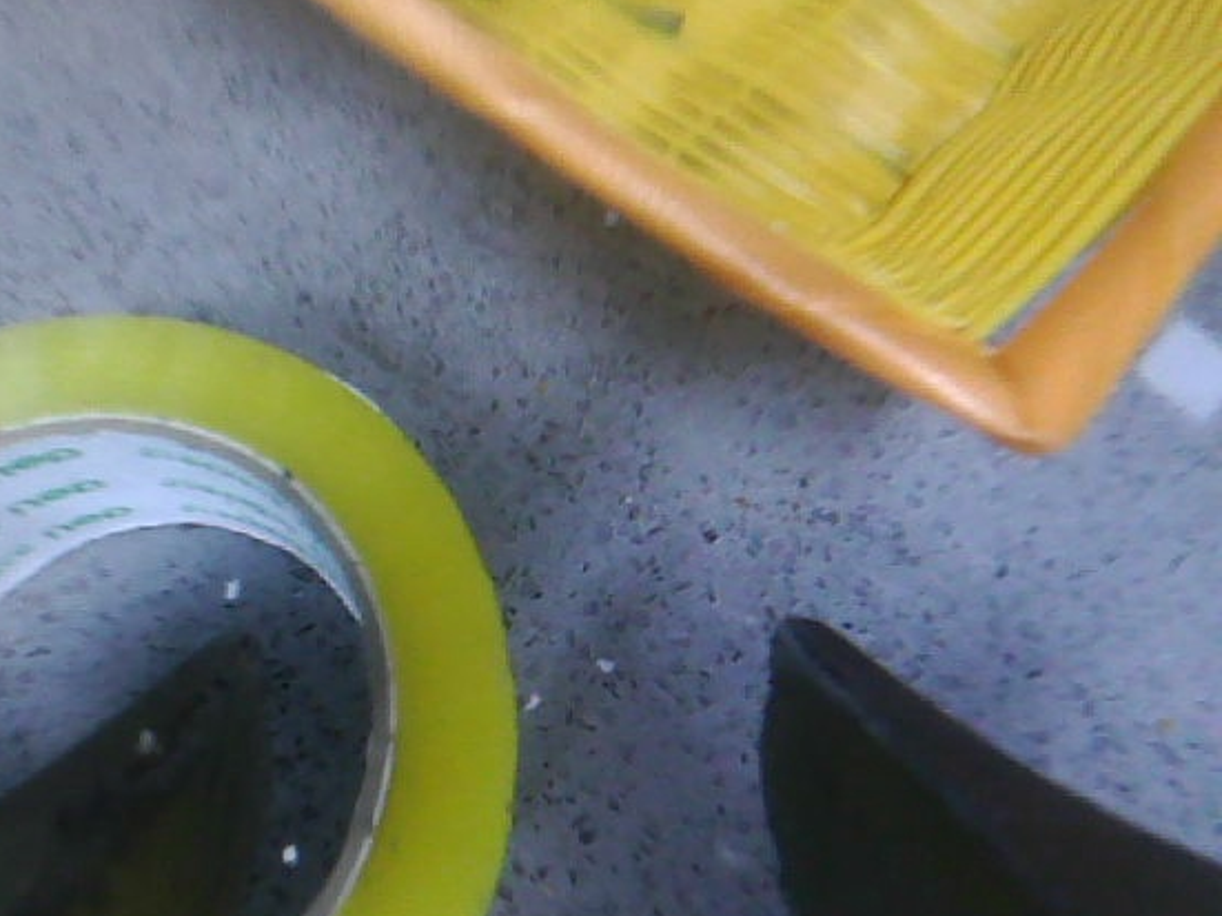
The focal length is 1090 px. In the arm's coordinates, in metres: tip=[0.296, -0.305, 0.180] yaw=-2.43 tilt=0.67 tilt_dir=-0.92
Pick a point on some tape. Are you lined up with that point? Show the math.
Tape: pixel (7, 449)
Spot straight below the gripper: (501, 758)
Error right in the image ≈ -0.065 m
Error up in the image ≈ 0.038 m
Image right, in the arm's axes = (cos(yaw), sin(yaw)) = (cos(-2.43), sin(-2.43)) = (-0.757, -0.653)
Image up, in the arm's axes = (-sin(yaw), cos(yaw)) = (0.653, -0.757)
Move = error right × image right + error up × image up = -0.065 × (-0.757, -0.653) + 0.038 × (0.653, -0.757) = (0.074, 0.014) m
Goal = tip + move = (0.296, -0.305) + (0.074, 0.014) = (0.370, -0.291) m
Distance to move = √(0.074² + 0.014²) = 0.075 m
Lined up (within 0.02 m)? 0.075 ≥ 0.02, so no
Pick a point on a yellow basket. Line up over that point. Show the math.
Yellow basket: pixel (890, 145)
Spot straight below the gripper: (501, 758)
Error right in the image ≈ 0.072 m
Error up in the image ≈ 0.115 m
Image right, in the arm's axes = (cos(yaw), sin(yaw)) = (cos(-2.43), sin(-2.43)) = (-0.757, -0.653)
Image up, in the arm's axes = (-sin(yaw), cos(yaw)) = (0.653, -0.757)
Move = error right × image right + error up × image up = 0.072 × (-0.757, -0.653) + 0.115 × (0.653, -0.757) = (0.021, -0.134) m
Goal = tip + move = (0.296, -0.305) + (0.021, -0.134) = (0.317, -0.439) m
Distance to move = √(0.021² + (-0.134)²) = 0.136 m
Lined up before the move (within 0.02 m)? 0.136 ≥ 0.02, so no
